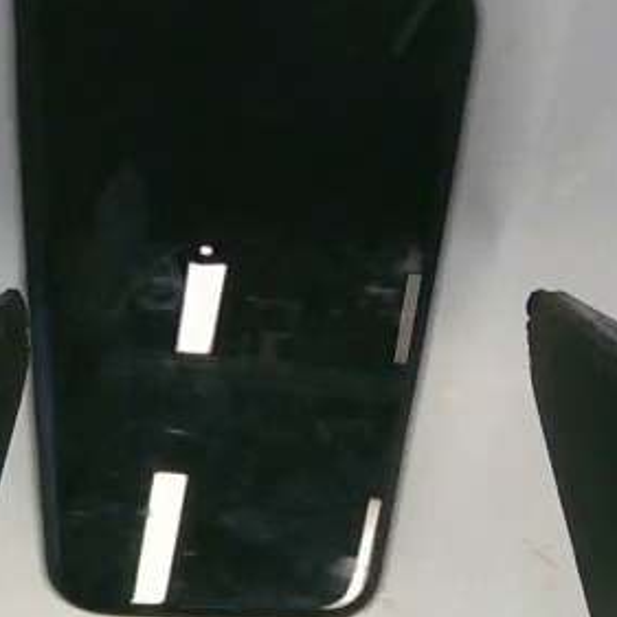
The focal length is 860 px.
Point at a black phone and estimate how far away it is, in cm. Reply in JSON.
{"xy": [244, 88], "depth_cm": 14.6}
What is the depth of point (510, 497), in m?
0.19
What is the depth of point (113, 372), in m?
0.17
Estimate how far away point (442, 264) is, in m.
0.17
